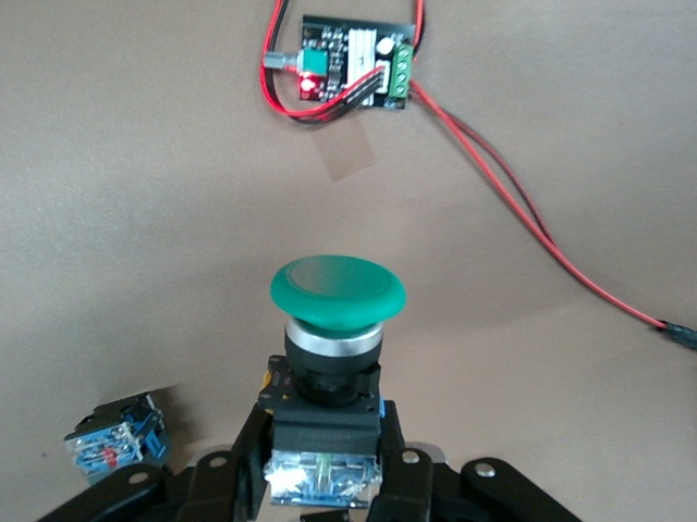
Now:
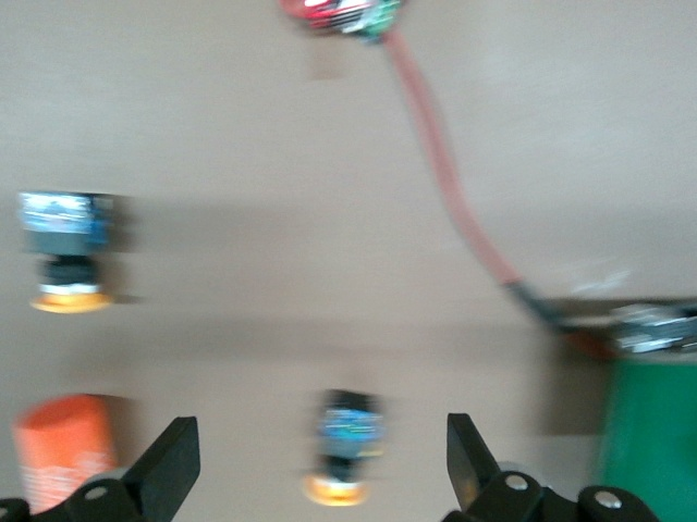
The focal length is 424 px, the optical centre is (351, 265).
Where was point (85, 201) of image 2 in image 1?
[132, 420]
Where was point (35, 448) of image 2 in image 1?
out of view
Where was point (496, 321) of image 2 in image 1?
[652, 371]
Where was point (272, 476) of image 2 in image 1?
out of view
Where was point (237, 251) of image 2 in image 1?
hidden
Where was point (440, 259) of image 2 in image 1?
[562, 327]
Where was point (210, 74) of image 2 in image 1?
[212, 221]
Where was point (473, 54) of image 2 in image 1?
[534, 68]
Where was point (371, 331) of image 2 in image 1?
[502, 429]
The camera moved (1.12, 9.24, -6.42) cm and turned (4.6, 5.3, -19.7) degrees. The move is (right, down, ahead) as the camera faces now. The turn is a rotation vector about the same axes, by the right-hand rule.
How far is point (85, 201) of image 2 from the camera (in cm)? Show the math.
In image 1: (132, 420)
Lens distortion: small
Without the rotation = (132, 420) rotated by (-4.6, -5.3, 19.7) degrees = (23, 371)
Parallax in y = 371 - 201 = 170 px
Pixels from centre = 371 - 265 = 106 px
Depth = (focal length * move down - pixels from centre * move ahead) / parallax = (424 * 9.24 - 106 * (-6.42)) / 170 = (3917.76 - (-680.52)) / 170 = 4598.28 / 170 = 27.0 cm
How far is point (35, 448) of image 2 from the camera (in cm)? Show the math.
In image 1: out of view, so can't triangulate
Depth: about 28.4 cm
